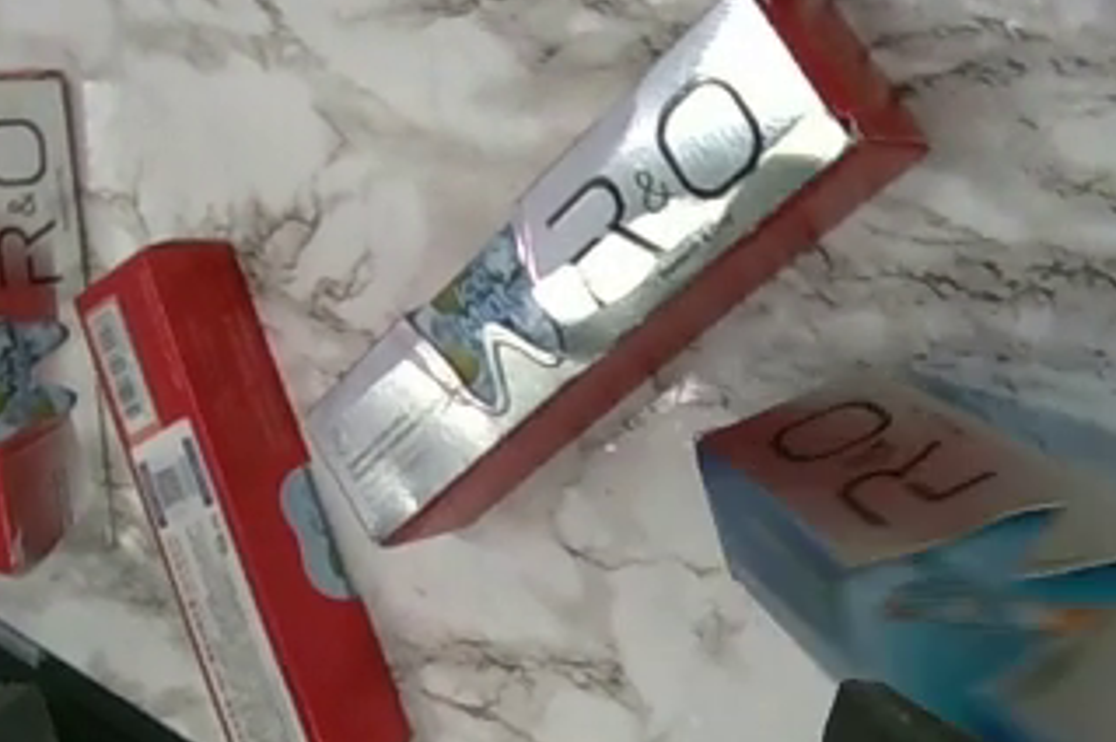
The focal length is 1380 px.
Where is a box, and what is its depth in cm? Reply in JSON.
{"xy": [764, 124], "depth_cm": 30.0}
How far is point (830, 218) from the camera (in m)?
0.331
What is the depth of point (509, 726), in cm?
45.0
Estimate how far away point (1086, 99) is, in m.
0.298
